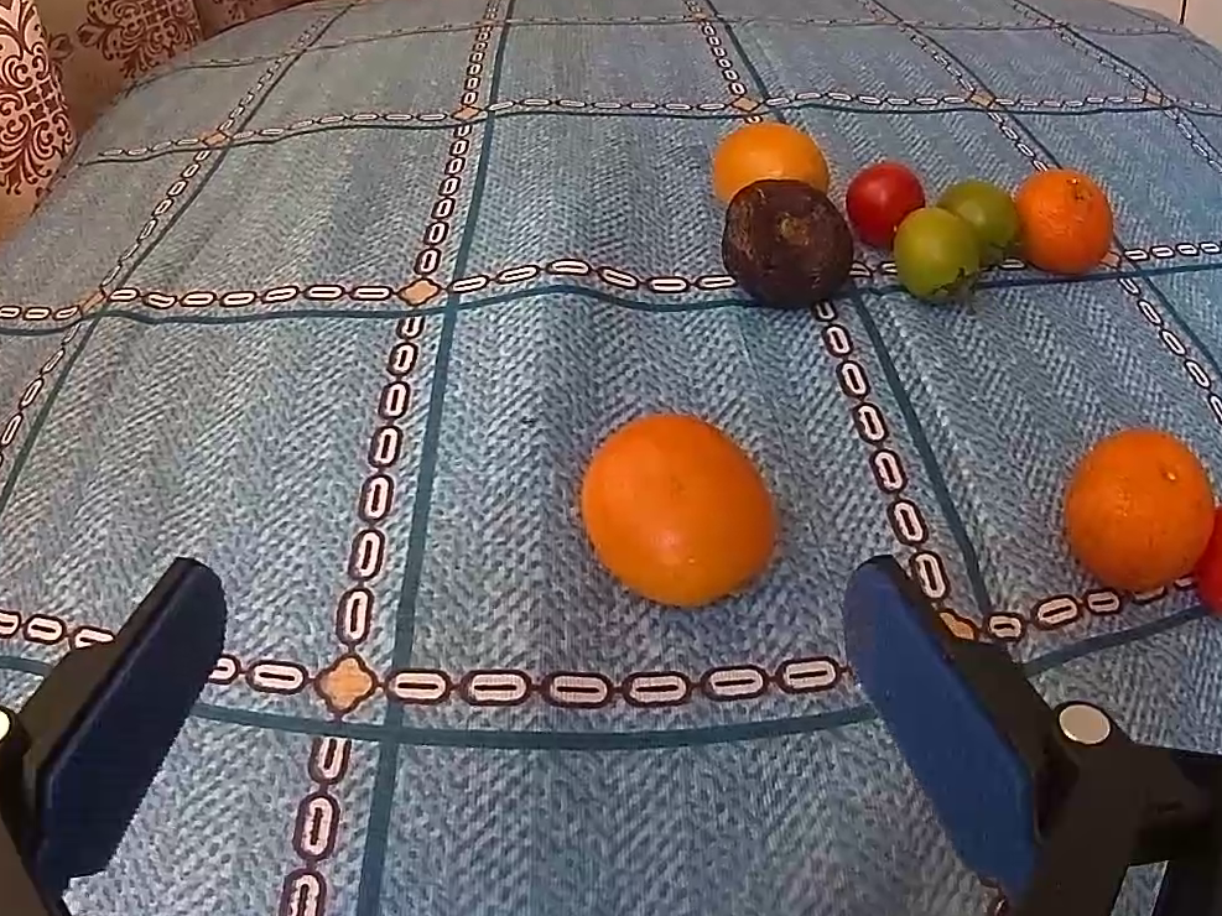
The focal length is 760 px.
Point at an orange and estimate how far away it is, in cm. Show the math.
Pixel: (676, 504)
Opposite edges: (632, 421), (720, 597)
Span in the image = √((720 - 632)² + (597 - 421)²) = 197 px
Actual span ≈ 4.0 cm
Distance from the camera = focal length × actual span / span in the image = 760 × 4.0 / 197 = 15.4 cm
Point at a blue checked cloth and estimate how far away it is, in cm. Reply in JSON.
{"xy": [490, 851], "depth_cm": 11.5}
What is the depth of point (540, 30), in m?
0.413
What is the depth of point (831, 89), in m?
0.330
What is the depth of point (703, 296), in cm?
22.9
